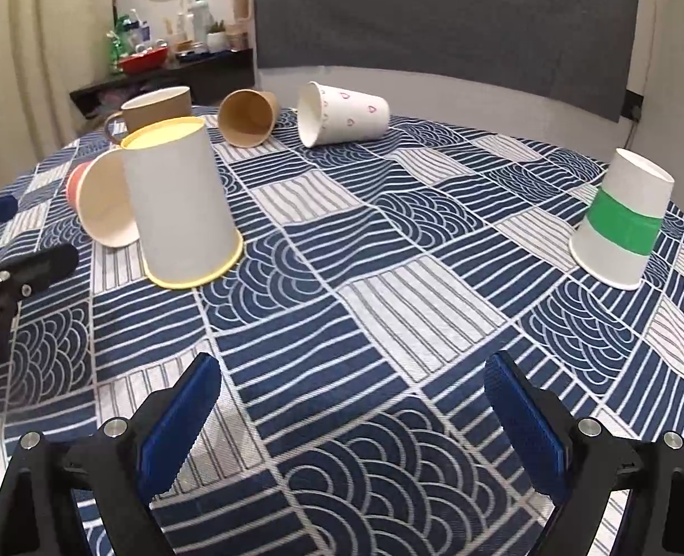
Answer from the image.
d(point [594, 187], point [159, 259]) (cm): 47.5
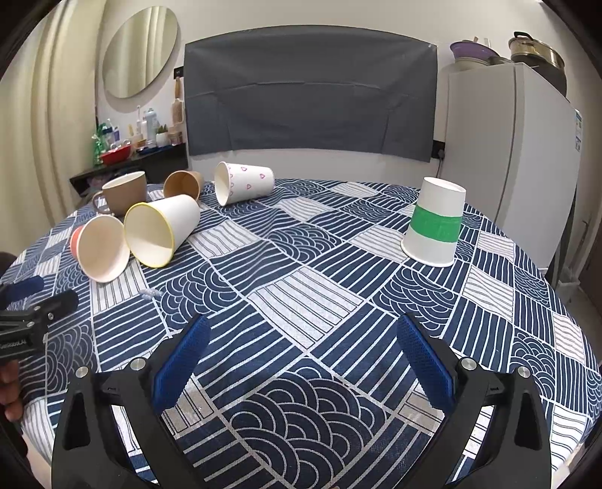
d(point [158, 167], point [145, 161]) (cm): 8.6
